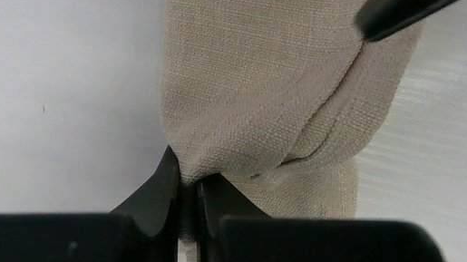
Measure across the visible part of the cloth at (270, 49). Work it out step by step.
True size: about 8.9 cm
Edges: (164, 44), (410, 57)
Size in pixels = sqrt((410 - 164)^2 + (57 - 44)^2) = 246 px
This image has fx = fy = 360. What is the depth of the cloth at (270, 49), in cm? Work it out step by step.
Distance from the camera = focal length * true size / size in pixels = 360 * 8.9 / 246 = 13.0 cm
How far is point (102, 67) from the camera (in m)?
0.160
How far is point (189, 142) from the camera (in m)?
0.122
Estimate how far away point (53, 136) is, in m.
0.172
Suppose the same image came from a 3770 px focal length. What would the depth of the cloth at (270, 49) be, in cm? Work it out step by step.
Distance from the camera = focal length * true size / size in pixels = 3770 * 8.9 / 246 = 136.4 cm
